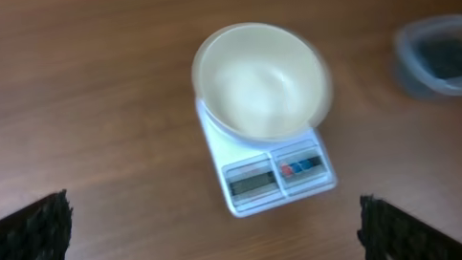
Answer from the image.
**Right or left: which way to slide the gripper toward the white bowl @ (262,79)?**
Easy: right.

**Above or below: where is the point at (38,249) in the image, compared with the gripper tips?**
The point at (38,249) appears below the gripper tips in the image.

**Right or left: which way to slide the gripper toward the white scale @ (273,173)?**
Easy: right.

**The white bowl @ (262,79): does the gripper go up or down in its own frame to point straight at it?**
Move down.

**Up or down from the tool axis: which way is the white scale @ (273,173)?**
Go down.

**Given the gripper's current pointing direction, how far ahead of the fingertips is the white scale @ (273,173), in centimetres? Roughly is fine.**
Something like 26 centimetres.

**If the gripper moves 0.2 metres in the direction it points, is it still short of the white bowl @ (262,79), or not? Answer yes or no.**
yes

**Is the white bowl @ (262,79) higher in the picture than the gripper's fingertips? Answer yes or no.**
Yes.

